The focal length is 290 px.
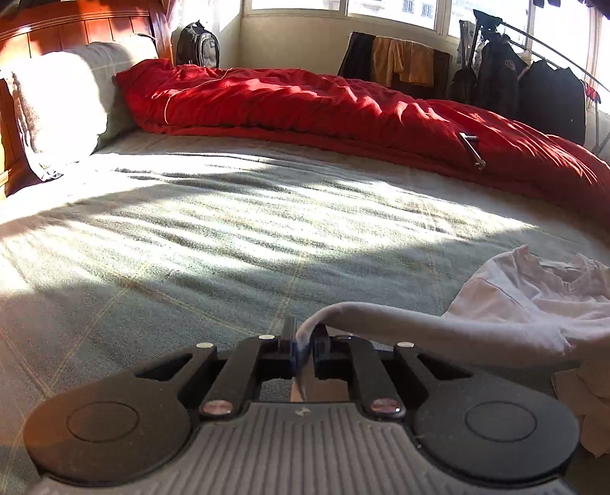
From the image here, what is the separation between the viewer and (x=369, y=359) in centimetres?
8.5

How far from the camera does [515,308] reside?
0.798ft

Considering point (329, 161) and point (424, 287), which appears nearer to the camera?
point (424, 287)

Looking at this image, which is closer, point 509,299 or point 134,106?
point 509,299

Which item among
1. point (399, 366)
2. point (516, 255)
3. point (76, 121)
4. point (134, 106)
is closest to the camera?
point (399, 366)

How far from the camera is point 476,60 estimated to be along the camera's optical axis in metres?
1.156

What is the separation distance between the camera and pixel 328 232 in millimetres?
354

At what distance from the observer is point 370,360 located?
0.084 meters

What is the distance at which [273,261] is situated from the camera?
11.98 inches

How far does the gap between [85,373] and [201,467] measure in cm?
21.9

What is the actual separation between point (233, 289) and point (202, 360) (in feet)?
0.620

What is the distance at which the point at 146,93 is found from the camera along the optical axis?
0.634 meters

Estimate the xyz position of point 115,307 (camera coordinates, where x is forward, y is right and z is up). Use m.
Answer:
(0.230, -0.180, -0.049)

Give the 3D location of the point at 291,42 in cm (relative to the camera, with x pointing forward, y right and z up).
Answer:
(173.2, -7.7, 165.2)

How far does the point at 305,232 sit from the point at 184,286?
15.8cm

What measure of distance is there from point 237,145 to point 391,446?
2.078ft

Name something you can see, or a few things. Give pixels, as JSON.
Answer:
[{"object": "rack", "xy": [551, 58]}]

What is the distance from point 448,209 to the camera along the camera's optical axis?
17.08 inches
